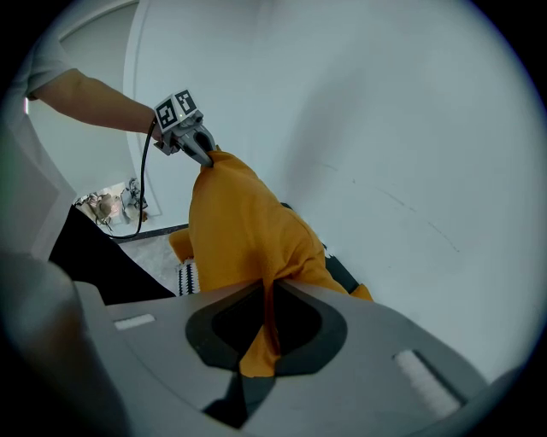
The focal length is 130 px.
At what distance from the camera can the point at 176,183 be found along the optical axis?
3.298ft

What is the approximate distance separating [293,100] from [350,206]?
1.851ft

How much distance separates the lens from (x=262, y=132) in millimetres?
854

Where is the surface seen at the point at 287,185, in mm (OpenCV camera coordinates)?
(81, -175, 723)

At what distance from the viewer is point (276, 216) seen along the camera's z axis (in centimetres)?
12.7

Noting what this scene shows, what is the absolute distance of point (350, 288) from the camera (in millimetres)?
374

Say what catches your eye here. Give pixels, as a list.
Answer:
- cushion (239, 226)

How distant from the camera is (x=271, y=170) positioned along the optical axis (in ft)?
2.832

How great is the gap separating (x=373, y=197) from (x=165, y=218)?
167.2 centimetres

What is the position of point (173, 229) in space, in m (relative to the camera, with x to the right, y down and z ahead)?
(-1.136, 0.149, 1.257)

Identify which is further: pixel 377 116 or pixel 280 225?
pixel 377 116

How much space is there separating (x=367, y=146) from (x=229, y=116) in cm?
106.6

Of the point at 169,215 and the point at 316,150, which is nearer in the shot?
the point at 316,150

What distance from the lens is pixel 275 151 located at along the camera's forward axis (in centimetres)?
76.1

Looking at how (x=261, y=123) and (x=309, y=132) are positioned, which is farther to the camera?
(x=261, y=123)

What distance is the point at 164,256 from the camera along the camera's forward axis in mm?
1037

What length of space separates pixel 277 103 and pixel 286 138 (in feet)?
0.812

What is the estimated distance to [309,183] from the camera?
0.553m
